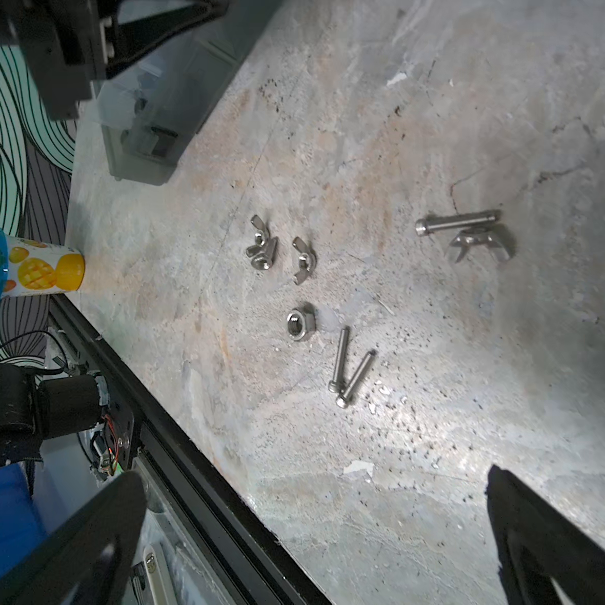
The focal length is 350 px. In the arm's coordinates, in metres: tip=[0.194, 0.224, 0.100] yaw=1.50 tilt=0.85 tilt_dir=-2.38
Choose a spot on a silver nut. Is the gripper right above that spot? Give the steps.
Silver nut: at (299, 319)
Going straight down, the gripper lands at: (437, 417)
Error right in the image: about -0.087 m
Error up in the image: about 0.044 m
Image right, in the arm's axes = (cos(yaw), sin(yaw)) = (cos(1.50), sin(1.50)) = (0.071, 0.997)
Image up, in the arm's axes = (-sin(yaw), cos(yaw)) = (-0.997, 0.071)
Move = error right * image right + error up * image up = -0.087 * (0.071, 0.997) + 0.044 * (-0.997, 0.071) = (-0.050, -0.084) m
Target = tip + move = (0.194, 0.224) + (-0.050, -0.084) = (0.144, 0.140) m
Distance to move = sqrt((-0.050)^2 + (-0.084)^2) = 0.098 m
Lined up (within 0.02 m)? 0.098 >= 0.02, so no
